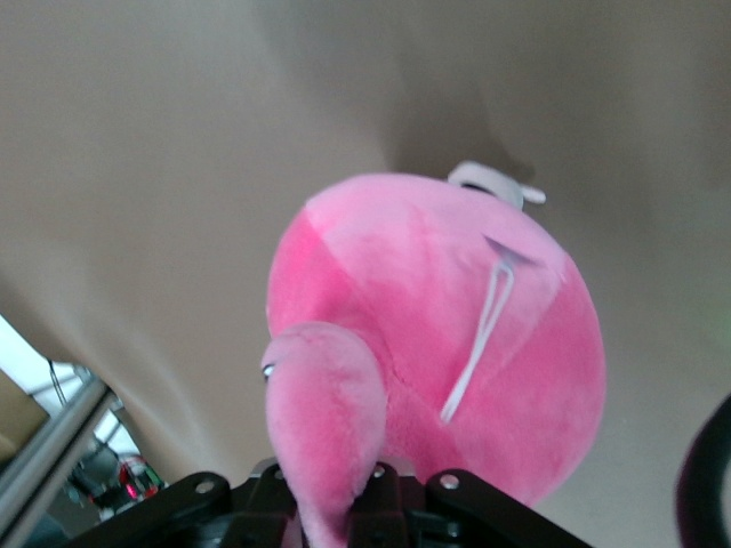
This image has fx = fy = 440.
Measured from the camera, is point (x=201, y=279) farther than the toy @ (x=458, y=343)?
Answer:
Yes
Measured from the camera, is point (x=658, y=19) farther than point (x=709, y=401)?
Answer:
No
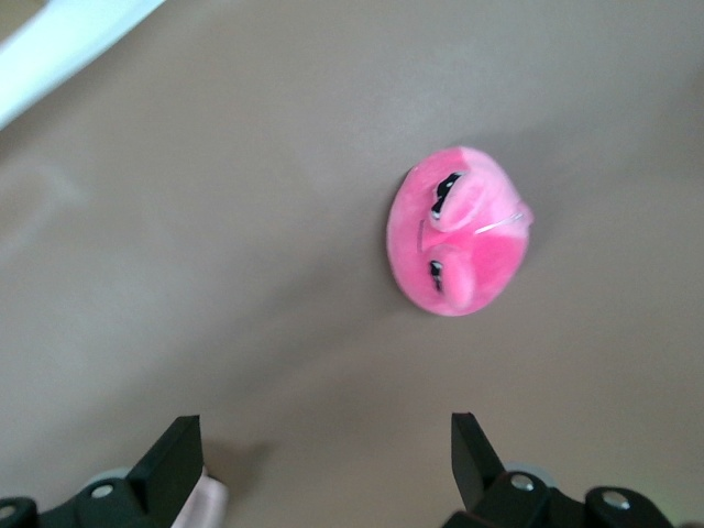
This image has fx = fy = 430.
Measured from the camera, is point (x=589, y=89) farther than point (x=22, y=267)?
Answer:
No
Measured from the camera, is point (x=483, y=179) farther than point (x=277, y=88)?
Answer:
No
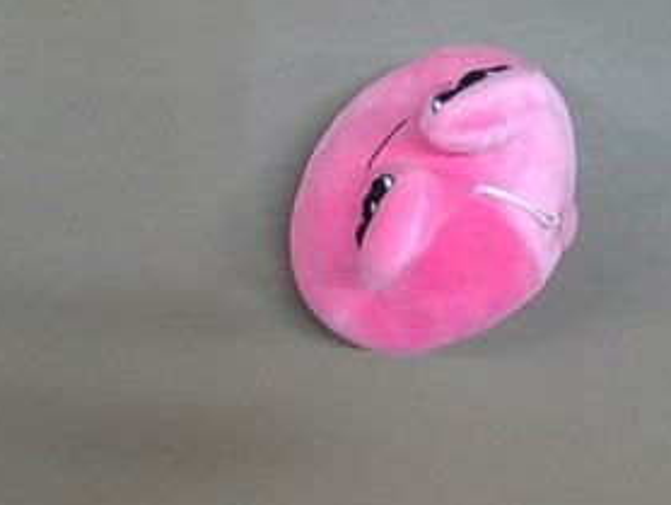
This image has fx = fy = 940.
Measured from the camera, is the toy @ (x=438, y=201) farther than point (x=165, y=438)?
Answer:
No
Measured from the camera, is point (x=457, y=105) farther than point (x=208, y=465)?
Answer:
No
